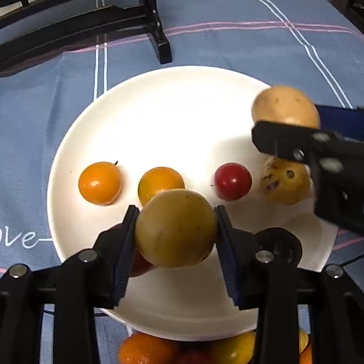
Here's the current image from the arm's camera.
- Teleop here, how wide is the yellow fruit located at <176, 228> so I can set the jaws (cm)? Just the number.
= 3.5
- At what distance from the camera does the red fruit located at <232, 181> appear (cm)? Just the number.
= 18.6
- Does the red fruit located at <232, 181> have a width larger than 2 cm? (Y/N)
= Y.
